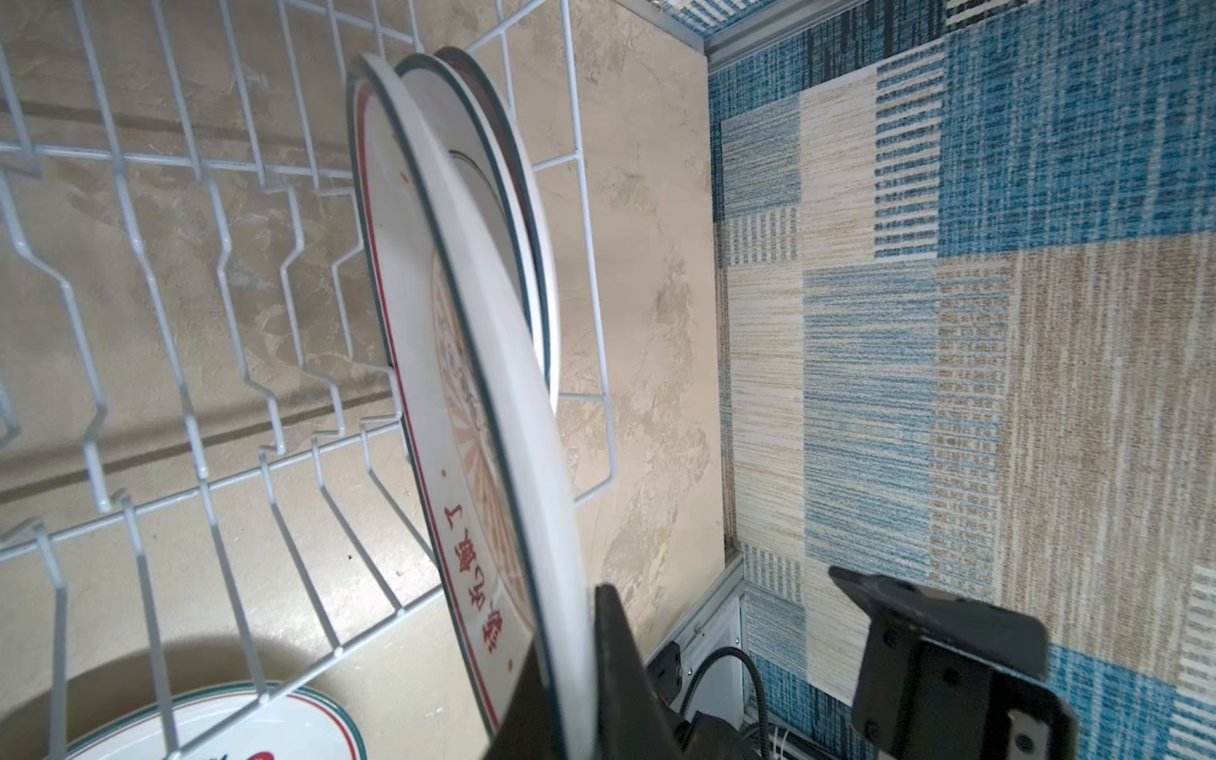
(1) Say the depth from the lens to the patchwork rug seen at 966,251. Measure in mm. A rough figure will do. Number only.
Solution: 461
